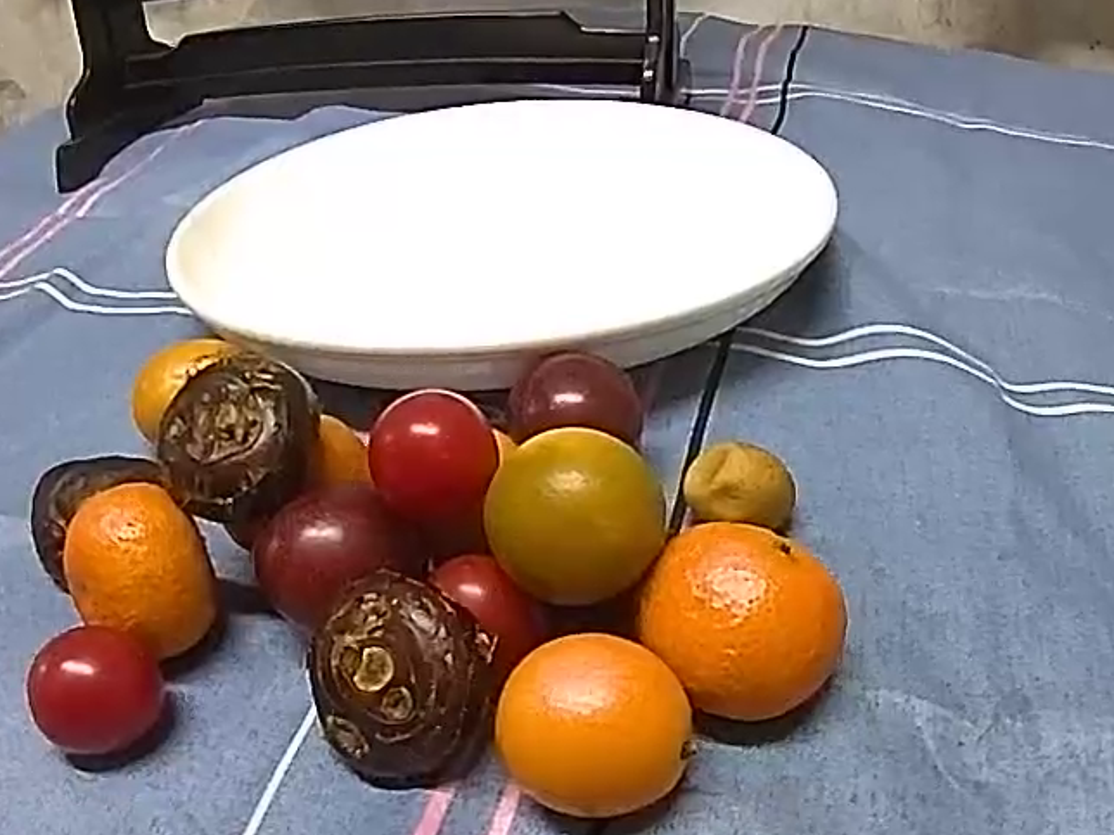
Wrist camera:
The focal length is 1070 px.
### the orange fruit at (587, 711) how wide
3.8 cm.

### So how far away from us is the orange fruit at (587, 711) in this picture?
20.3 cm.

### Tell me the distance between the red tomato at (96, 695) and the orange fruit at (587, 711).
11.1 cm.

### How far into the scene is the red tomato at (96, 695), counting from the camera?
21.7 cm.

